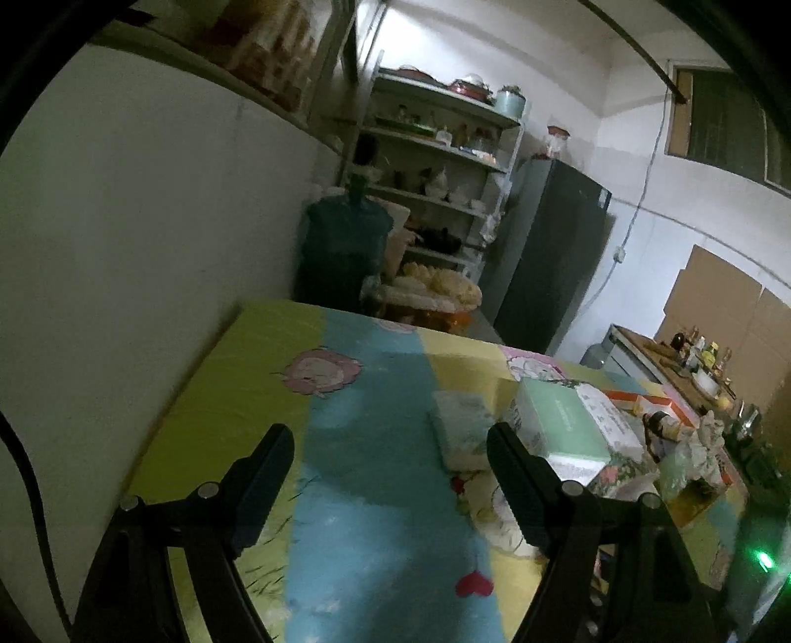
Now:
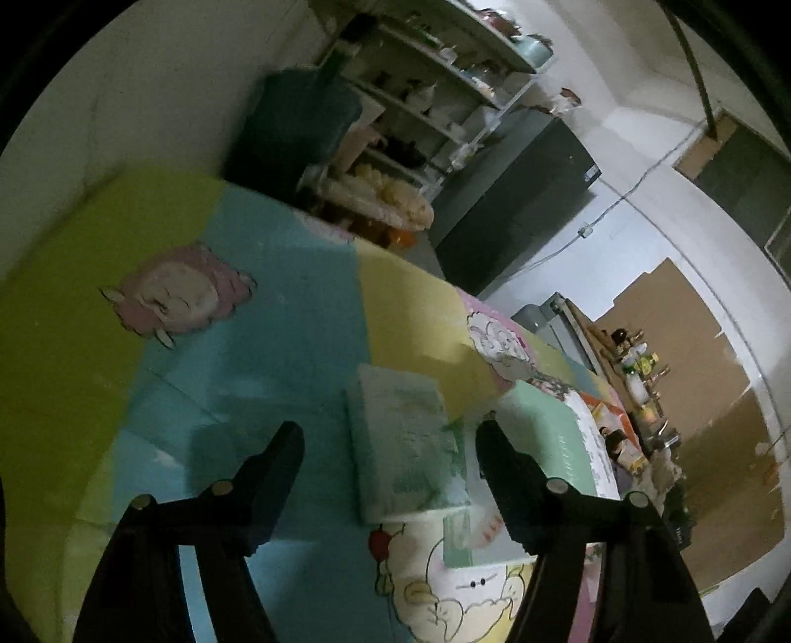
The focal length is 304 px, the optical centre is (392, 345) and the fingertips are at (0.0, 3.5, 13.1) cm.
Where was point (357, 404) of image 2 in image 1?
[434, 411]
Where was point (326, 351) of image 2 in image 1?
[412, 391]
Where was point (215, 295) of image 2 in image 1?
[342, 371]
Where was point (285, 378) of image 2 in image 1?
[392, 406]
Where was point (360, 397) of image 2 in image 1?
[435, 407]
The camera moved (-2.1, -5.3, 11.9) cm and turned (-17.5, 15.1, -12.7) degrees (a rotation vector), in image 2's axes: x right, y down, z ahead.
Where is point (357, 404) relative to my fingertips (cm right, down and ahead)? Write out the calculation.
In image 1: (434, 411)
Lens distortion: small
Corrected for the turn = (434, 411) rotated by (17.5, -15.1, 12.7) degrees = (348, 316)
Parallax in y = 316 − 404 = -88 px
Pixels from centre = 316 − 345 = -29 px
Depth = (focal length × move down − pixels from centre × move ahead) ÷ parallax = (304 × (-5.3) − (-29) × 11.9) ÷ (-88) = (-1611.2 − (-345.1)) ÷ (-88) = -1266.1 ÷ (-88) = 14.4 cm
Right of the camera = (x − centre x) × depth ÷ focal length = (357 − 392) × 14.4 ÷ 304 = -1.7 cm
Down from the camera = (y − centre y) × depth ÷ focal length = (404 − 345) × 14.4 ÷ 304 = 2.8 cm
From the fingertips = (right, down, depth) − fingertips = (-1.7, 2.8, 14.4) − (0.0, 3.5, 13.1) = (-1.7, -0.7, 1.3) cm
Is that point where the fingertips would close? maybe
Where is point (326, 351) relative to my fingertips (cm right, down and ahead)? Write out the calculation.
In image 1: (412, 391)
Lens distortion: small
Corrected for the turn = (412, 391) rotated by (17.5, -15.1, 12.7) degrees = (331, 292)
Parallax in y = 292 − 351 = -59 px
Pixels from centre = 292 − 345 = -53 px
Depth = (focal length × move down − pixels from centre × move ahead) ÷ parallax = (304 × (-5.3) − (-53) × 11.9) ÷ (-59) = (-1611.2 − (-630.7)) ÷ (-59) = -980.5 ÷ (-59) = 16.6 cm
Right of the camera = (x − centre x) × depth ÷ focal length = (326 − 392) × 16.6 ÷ 304 = -3.6 cm
Down from the camera = (y − centre y) × depth ÷ focal length = (351 − 345) × 16.6 ÷ 304 = 0.3 cm
From the fingertips = (right, down, depth) − fingertips = (-3.6, 0.3, 16.6) − (0.0, 3.5, 13.1) = (-3.6, -3.2, 3.5) cm
Is that point where the fingertips would close? no
